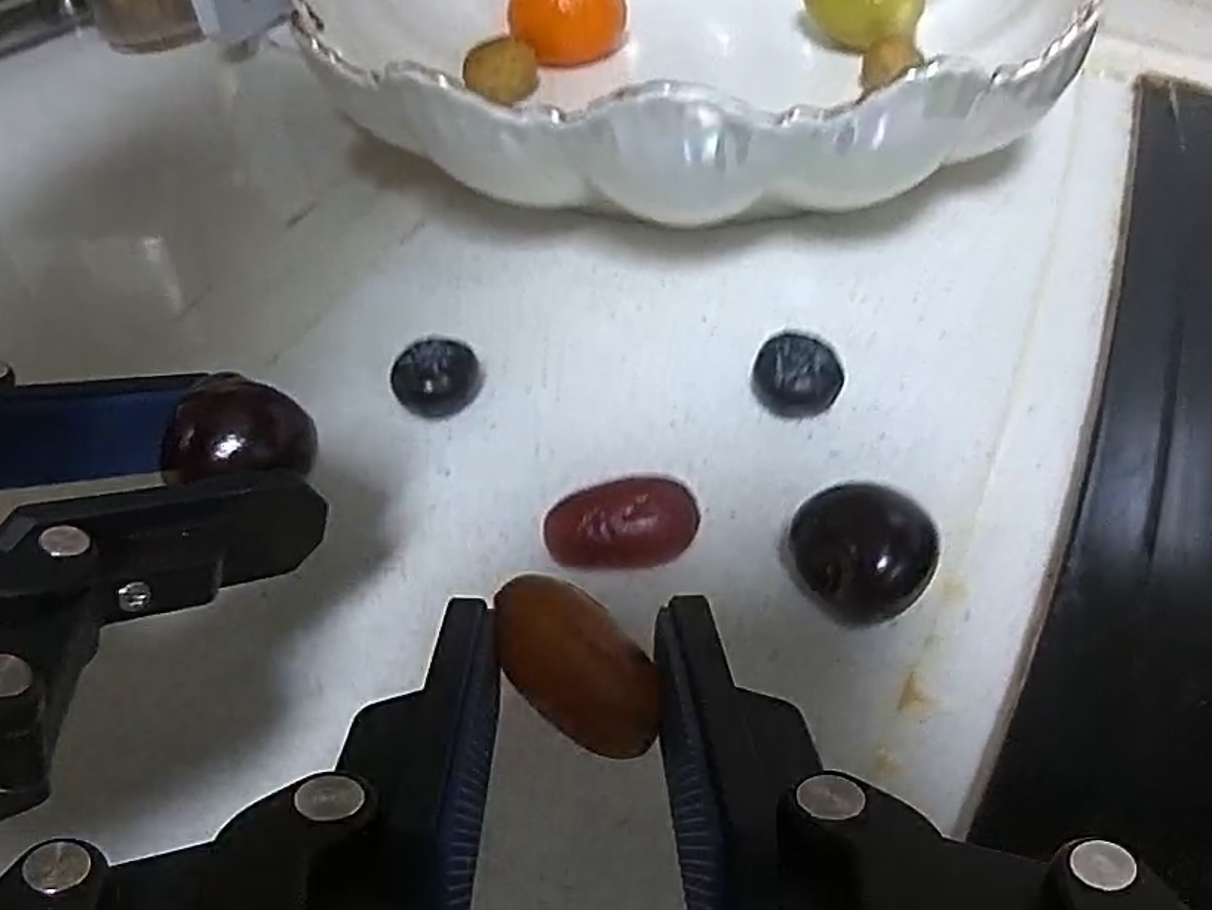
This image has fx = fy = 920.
width of the brown date seen at x=579, y=667: 1.5 cm.
